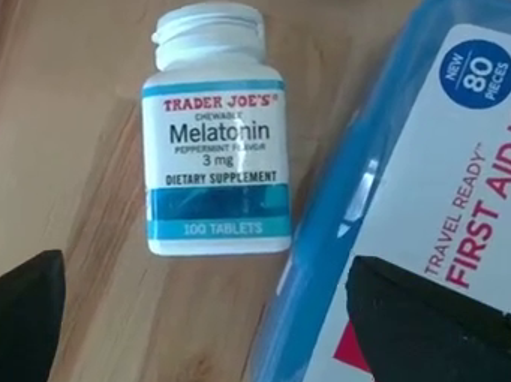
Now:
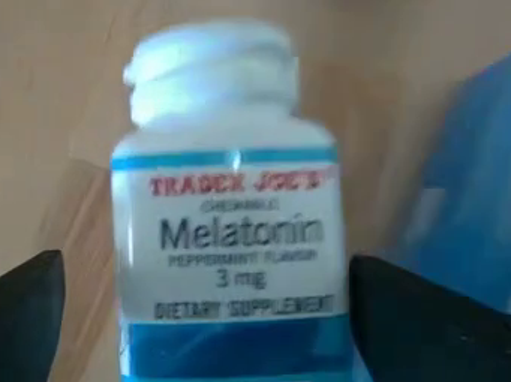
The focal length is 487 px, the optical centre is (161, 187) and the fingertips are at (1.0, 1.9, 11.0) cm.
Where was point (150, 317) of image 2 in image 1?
[163, 184]
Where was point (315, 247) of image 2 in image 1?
[265, 142]
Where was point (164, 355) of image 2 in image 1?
[171, 206]
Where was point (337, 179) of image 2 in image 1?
[283, 100]
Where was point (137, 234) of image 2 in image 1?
[156, 134]
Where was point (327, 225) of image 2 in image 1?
[272, 128]
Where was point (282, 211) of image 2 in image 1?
[245, 120]
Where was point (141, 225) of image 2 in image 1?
[158, 128]
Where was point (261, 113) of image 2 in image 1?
[238, 60]
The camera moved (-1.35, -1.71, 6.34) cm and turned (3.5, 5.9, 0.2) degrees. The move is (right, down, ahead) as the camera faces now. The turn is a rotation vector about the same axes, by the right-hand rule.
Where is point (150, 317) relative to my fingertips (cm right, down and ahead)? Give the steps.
Same point in image 1: (163, 184)
Lens distortion: small
Without the rotation = (163, 184) rotated by (-3.5, -5.9, -0.2) degrees = (113, 214)
Shift in y = 214 - 317 = -103 px
Pixels from centre = 214 - 187 = 27 px
Depth = (focal length * move down - pixels from centre * move ahead) / shift = (487 * (-1.71) - 27 * 6.34) / (-103) = (-832.77 - 171.18) / (-103) = -1003.95 / (-103) = 9.7 cm
Right of the camera = (x - centre x) * depth / focal length = (150 - 161) * 9.7 / 487 = -0.2 cm
Down from the camera = (y - centre y) * depth / focal length = (317 - 187) * 9.7 / 487 = 2.6 cm
From the fingertips = (right, down, depth) - fingertips = (-0.2, 2.6, 9.7) - (1.0, 1.9, 11.0) = (-1.2, 0.7, -1.3) cm
Is that point where the fingertips would close? yes
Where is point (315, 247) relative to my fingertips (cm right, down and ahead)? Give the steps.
Same point in image 1: (265, 142)
Lens distortion: small
Without the rotation = (265, 142) rotated by (-3.5, -5.9, -0.2) degrees = (213, 172)
Shift in x = 213 - 315 = -102 px
Pixels from centre = 213 - 161 = 52 px
Depth = (focal length * move right - pixels from centre * move ahead) / shift = (487 * (-1.35) - 52 * 6.34) / (-102) = (-657.45 - 329.68) / (-102) = -987.13 / (-102) = 9.7 cm
Right of the camera = (x - centre x) * depth / focal length = (315 - 161) * 9.7 / 487 = 3.1 cm
Down from the camera = (y - centre y) * depth / focal length = (247 - 187) * 9.7 / 487 = 1.2 cm
From the fingertips = (right, down, depth) - fingertips = (3.1, 1.2, 9.7) - (1.0, 1.9, 11.0) = (2.1, -0.7, -1.3) cm
Is that point where the fingertips would close? maybe
